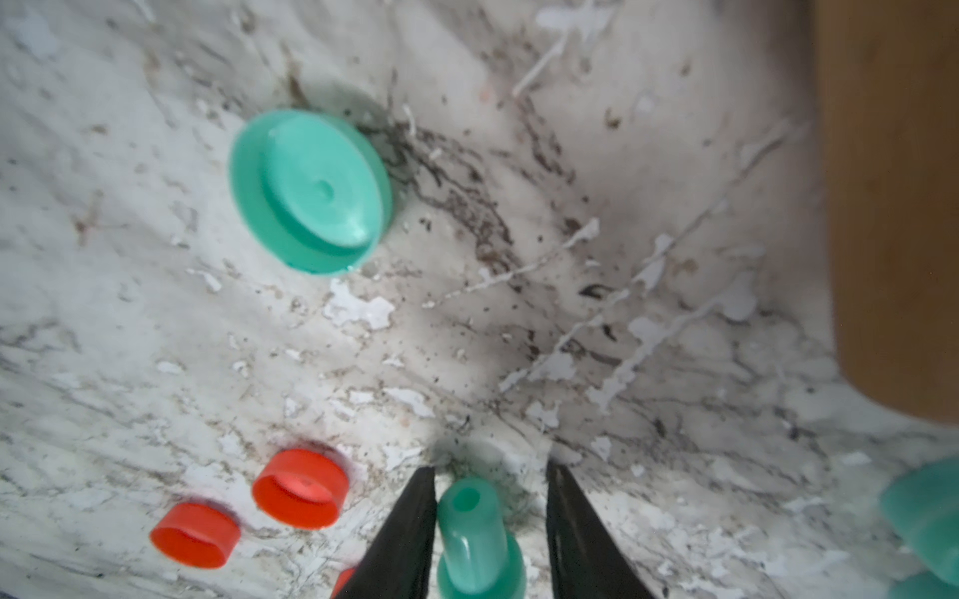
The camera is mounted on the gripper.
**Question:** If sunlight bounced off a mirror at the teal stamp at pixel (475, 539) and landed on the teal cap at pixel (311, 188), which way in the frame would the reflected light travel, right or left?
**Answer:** left

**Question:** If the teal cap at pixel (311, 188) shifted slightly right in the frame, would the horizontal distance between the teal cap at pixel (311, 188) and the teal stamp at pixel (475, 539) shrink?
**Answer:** yes

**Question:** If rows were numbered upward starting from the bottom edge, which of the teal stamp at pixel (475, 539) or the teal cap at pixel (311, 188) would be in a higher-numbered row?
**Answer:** the teal cap

